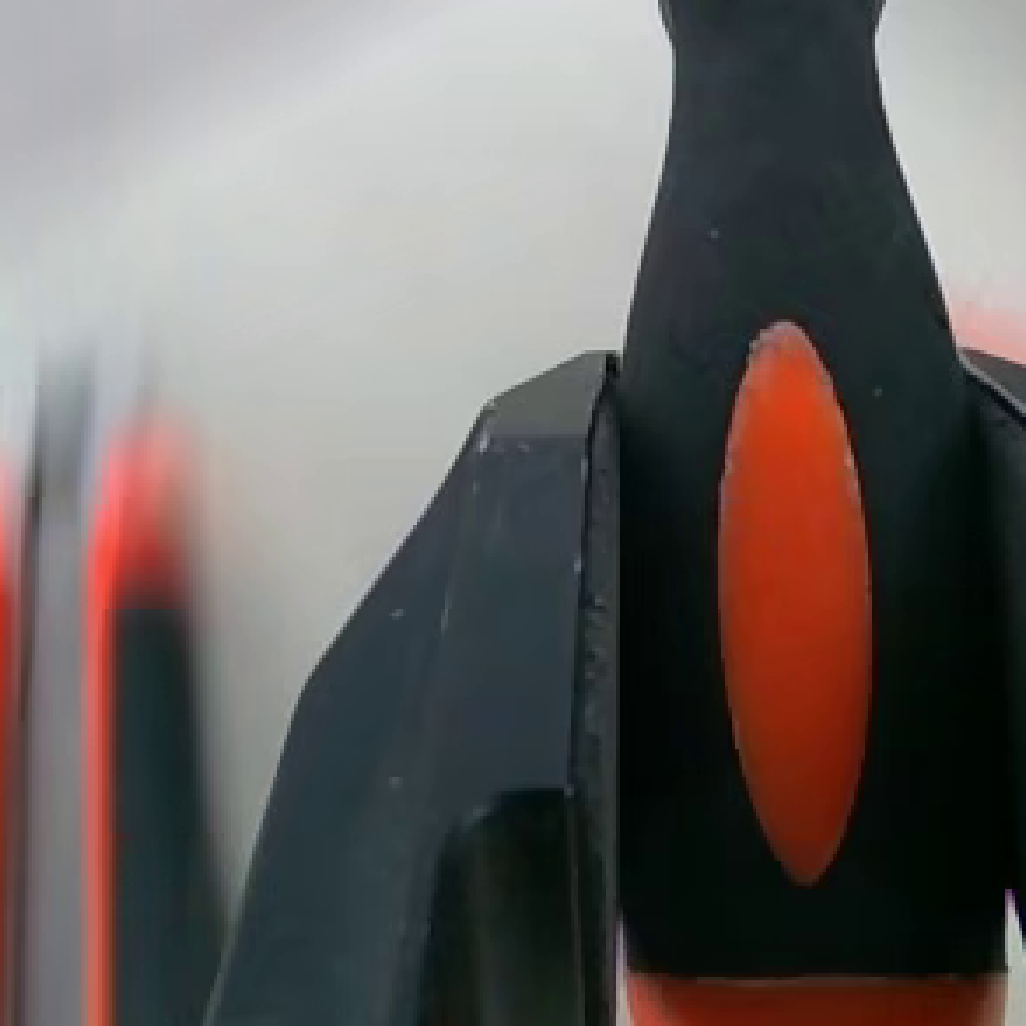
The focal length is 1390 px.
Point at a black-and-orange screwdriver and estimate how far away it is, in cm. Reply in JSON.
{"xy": [758, 544], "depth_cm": 7.6}
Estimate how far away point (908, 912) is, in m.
0.073
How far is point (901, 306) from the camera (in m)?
0.082
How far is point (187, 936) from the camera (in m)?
0.143
